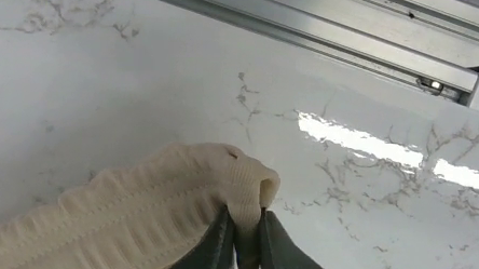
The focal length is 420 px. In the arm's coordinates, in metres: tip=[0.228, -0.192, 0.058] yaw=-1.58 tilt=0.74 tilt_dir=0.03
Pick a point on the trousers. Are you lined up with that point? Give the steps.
Trousers: pixel (105, 226)
Spot straight below the gripper: (247, 220)
Gap right in the image ≈ -0.060 m
Gap up in the image ≈ -0.009 m
Image right, in the arm's axes = (cos(yaw), sin(yaw)) = (cos(-1.58), sin(-1.58)) = (-0.009, -1.000)
Image up, in the arm's axes = (-sin(yaw), cos(yaw)) = (1.000, -0.009)
Move = gap right × image right + gap up × image up = -0.060 × (-0.009, -1.000) + (-0.009) × (1.000, -0.009) = (-0.008, 0.060) m
New position = tip + move = (0.228, -0.192) + (-0.008, 0.060) = (0.220, -0.132) m
Distance to move = √((-0.008)² + 0.060²) = 0.061 m
Lined up (within 0.02 m)? 0.061 ≥ 0.02, so no
